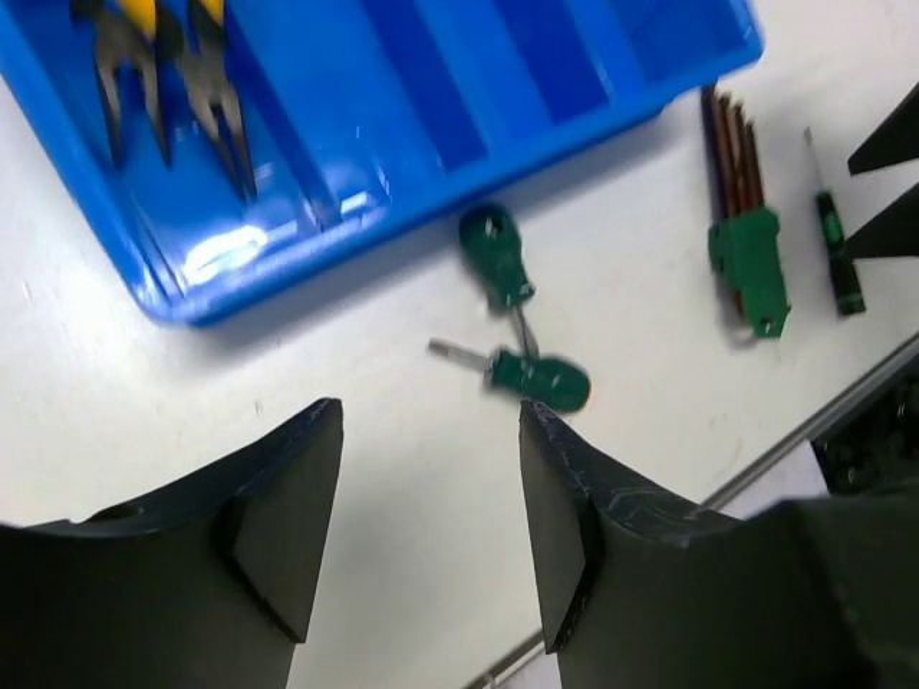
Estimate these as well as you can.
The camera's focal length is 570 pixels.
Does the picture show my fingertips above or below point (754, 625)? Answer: Above
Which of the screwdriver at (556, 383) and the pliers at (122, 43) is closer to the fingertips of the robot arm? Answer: The screwdriver
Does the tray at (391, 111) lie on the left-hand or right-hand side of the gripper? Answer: Left
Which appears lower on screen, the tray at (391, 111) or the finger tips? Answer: The finger tips
